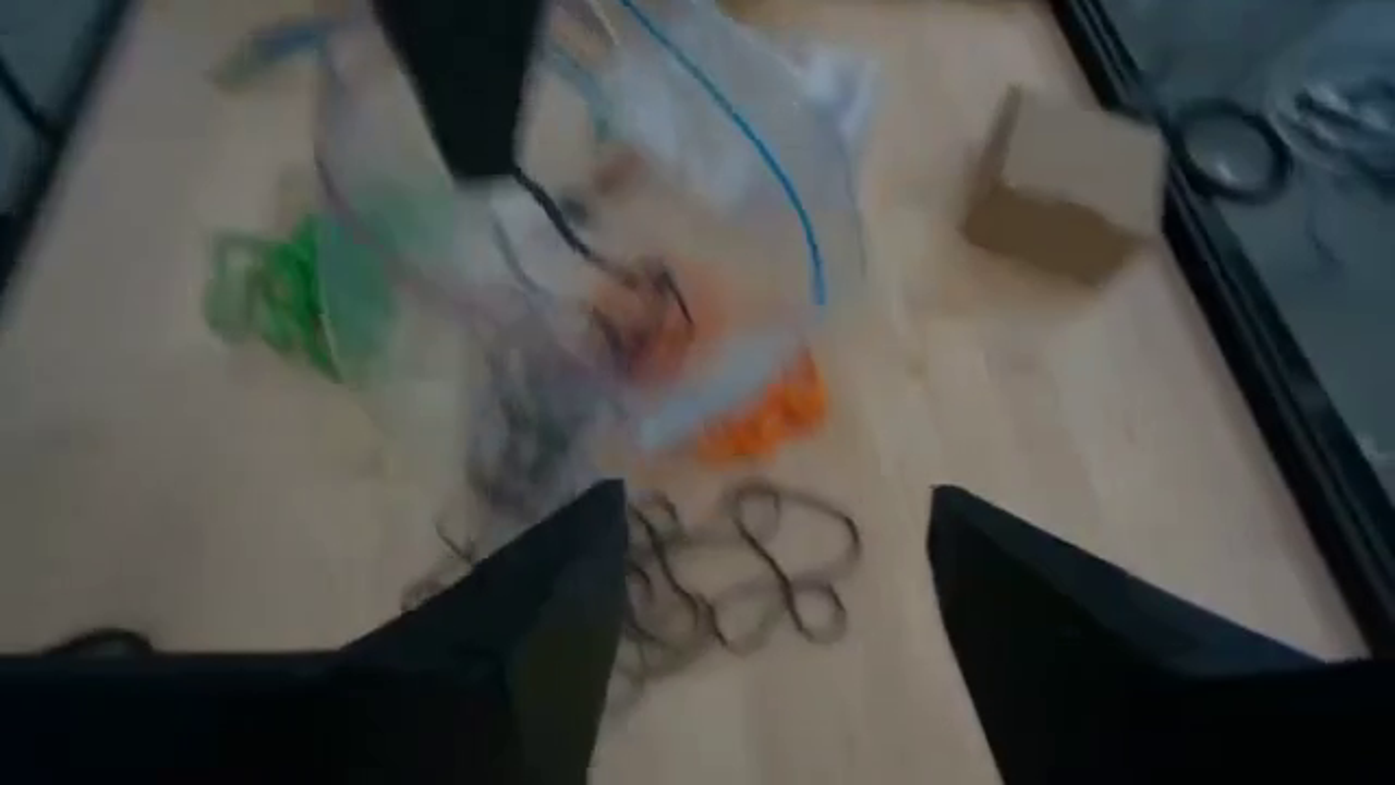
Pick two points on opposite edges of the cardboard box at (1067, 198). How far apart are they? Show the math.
Real size ≈ 11.7 cm
Edges: (1045, 268), (1096, 110)
Size in pixels = sqrt((1096 - 1045)^2 + (268 - 110)^2) = 166 px
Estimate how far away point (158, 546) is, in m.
0.32
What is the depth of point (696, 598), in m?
0.34
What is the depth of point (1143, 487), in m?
0.41
